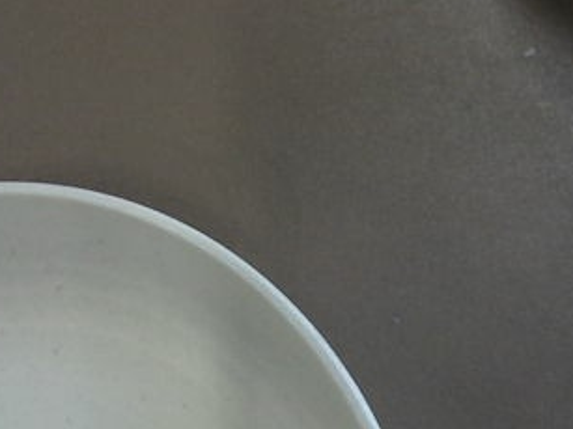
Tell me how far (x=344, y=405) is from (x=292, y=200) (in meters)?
0.058

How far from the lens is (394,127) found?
8.32 inches

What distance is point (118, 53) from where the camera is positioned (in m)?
0.238

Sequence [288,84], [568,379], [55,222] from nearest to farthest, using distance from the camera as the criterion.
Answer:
[568,379] → [55,222] → [288,84]

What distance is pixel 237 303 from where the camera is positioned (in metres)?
0.188

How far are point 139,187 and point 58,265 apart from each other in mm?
30

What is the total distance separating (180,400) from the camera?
0.198 metres

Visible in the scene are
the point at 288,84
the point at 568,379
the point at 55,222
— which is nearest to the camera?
the point at 568,379

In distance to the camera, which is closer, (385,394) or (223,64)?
(385,394)

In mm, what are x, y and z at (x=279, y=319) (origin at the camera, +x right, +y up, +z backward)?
(-2, -22, -182)

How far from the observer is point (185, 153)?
0.733ft

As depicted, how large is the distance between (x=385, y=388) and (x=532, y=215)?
2.06 inches

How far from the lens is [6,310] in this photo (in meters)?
0.212

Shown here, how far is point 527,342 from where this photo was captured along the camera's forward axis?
18.6cm

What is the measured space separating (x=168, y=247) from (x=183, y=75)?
0.059 metres

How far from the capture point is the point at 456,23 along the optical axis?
217 mm

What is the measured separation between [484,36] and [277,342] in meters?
0.093

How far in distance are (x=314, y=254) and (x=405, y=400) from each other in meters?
0.041

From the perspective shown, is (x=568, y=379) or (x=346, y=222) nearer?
(x=568, y=379)

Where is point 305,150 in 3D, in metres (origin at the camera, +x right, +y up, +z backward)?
(0.005, 0.016, -0.215)

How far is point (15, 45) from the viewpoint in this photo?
247 millimetres

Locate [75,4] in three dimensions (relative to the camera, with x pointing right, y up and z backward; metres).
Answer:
(-0.057, 0.057, -0.247)
